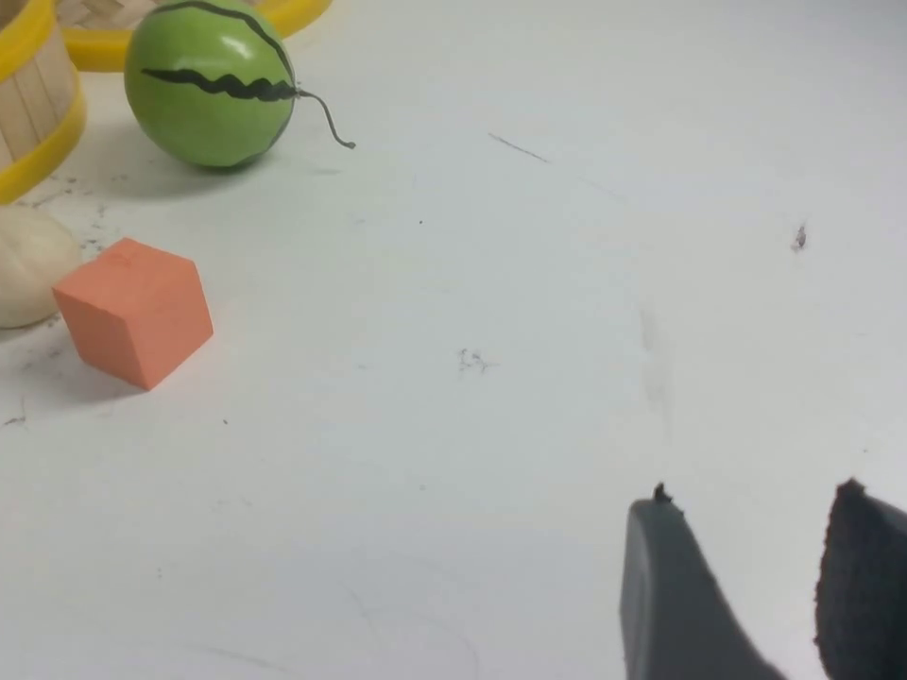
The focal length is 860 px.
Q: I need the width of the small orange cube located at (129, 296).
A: 5.3 centimeters
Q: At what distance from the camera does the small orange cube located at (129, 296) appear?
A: 29.4 centimeters
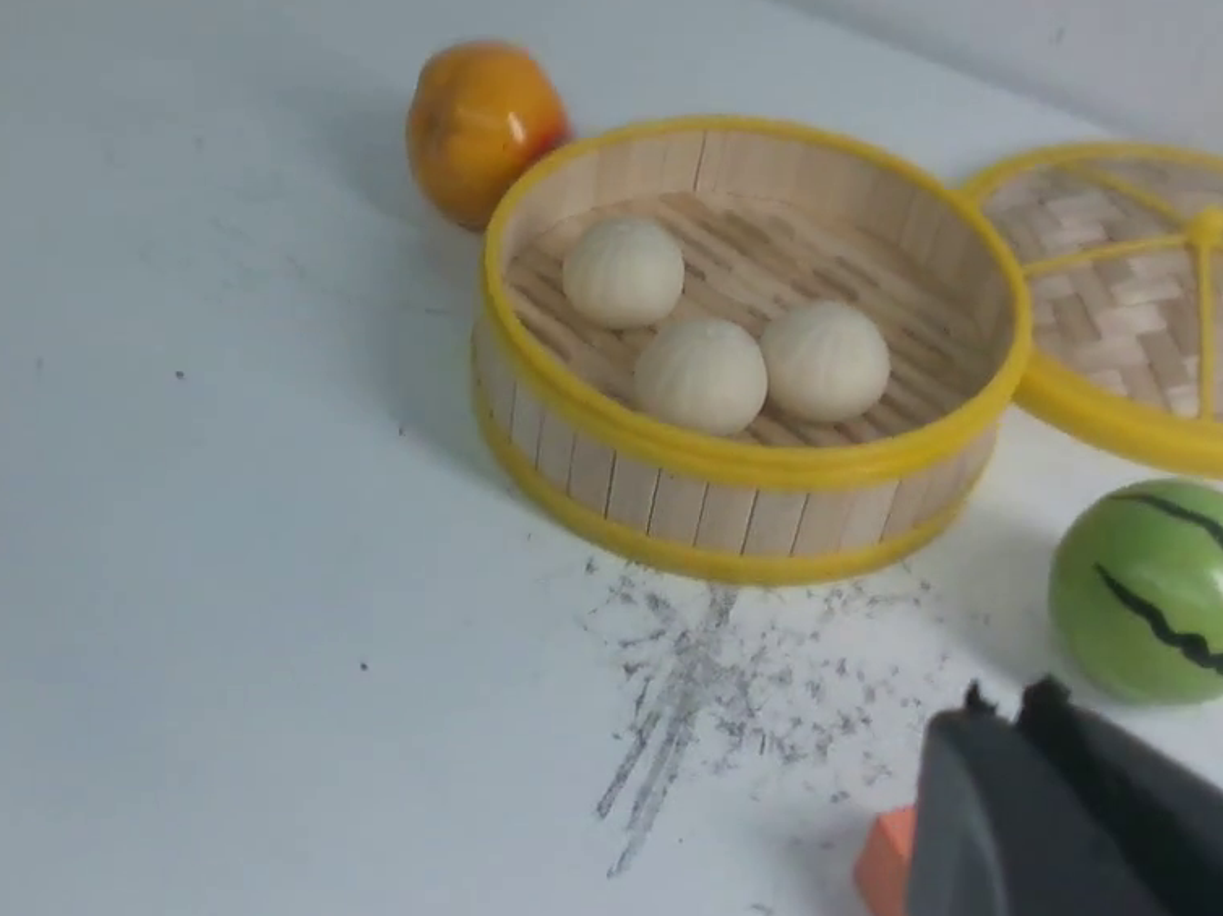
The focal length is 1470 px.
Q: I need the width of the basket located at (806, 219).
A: 20.5 centimeters
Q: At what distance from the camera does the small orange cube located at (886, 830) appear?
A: 45.1 centimeters
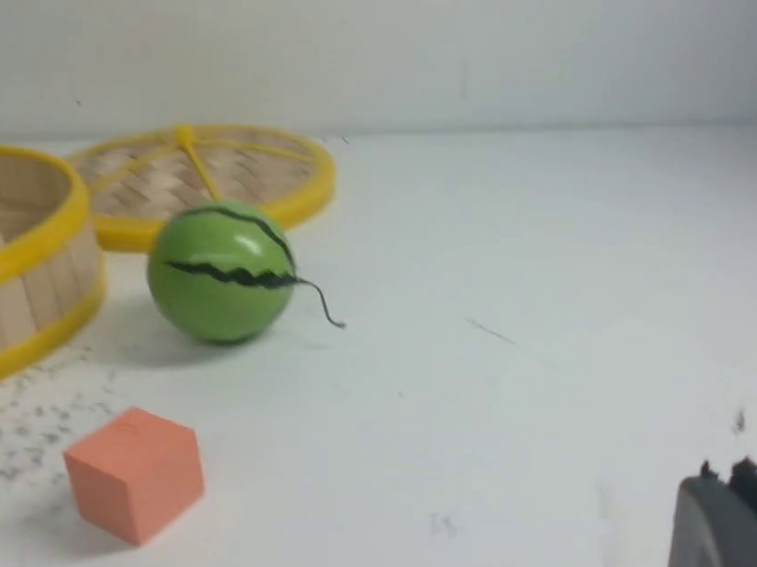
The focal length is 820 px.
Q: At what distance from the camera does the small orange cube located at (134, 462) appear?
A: 30.9 centimeters
